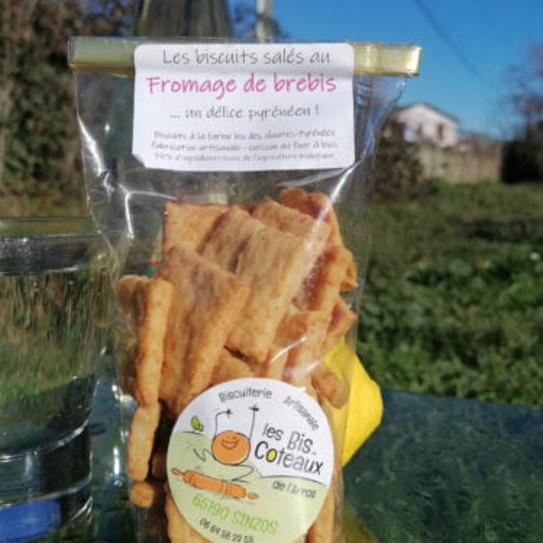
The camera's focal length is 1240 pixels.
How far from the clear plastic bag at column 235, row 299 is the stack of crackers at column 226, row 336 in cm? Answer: ~1.4 centimeters
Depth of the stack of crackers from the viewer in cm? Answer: ~44.1 centimeters
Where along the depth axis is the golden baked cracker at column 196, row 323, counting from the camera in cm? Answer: ~44.1 centimeters
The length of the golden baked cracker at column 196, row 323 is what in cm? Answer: ~5.5 centimeters
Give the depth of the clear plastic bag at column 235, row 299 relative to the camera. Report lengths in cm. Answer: ~43.8 centimeters
